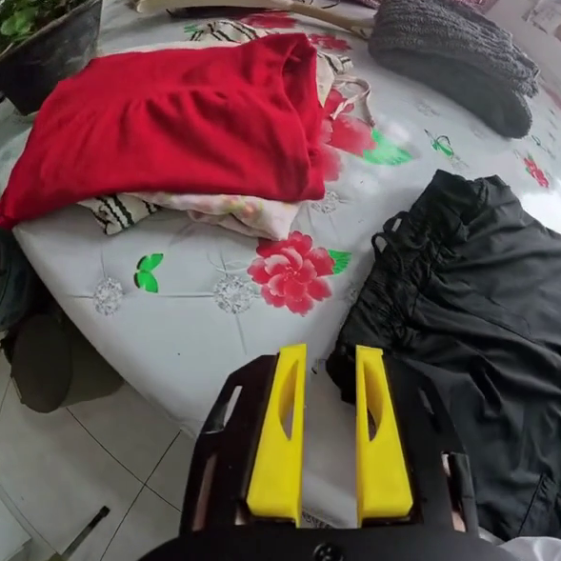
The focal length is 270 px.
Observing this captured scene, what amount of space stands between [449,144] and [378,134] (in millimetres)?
103

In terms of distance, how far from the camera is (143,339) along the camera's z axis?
177 mm

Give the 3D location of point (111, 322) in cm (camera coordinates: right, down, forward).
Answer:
(-12.6, 2.4, 17.9)

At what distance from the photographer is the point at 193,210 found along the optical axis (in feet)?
0.66

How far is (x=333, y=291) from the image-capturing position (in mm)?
199

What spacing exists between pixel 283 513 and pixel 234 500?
1.3 cm

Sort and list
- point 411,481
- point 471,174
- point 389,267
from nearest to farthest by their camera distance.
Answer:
point 411,481, point 389,267, point 471,174

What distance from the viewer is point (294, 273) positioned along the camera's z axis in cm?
20.1

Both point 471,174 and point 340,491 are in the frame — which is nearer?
point 340,491

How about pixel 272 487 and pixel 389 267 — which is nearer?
pixel 272 487

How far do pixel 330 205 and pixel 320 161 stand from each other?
0.04 m

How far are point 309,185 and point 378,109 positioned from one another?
0.18m

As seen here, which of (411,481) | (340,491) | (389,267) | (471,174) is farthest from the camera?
(471,174)

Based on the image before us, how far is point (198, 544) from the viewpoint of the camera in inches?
1.50

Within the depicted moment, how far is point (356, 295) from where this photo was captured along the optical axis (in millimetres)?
200

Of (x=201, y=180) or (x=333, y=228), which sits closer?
(x=201, y=180)

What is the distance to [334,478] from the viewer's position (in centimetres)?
15.2

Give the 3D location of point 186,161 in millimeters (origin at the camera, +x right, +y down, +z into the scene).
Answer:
(-66, -84, 177)

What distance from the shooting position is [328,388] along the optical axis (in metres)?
0.17

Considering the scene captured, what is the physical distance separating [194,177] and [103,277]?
0.10m

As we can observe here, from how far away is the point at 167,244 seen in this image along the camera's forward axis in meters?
0.20

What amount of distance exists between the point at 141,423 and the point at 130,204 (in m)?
0.80

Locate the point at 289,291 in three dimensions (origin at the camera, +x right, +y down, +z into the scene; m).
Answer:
(0.006, 0.008, 0.195)
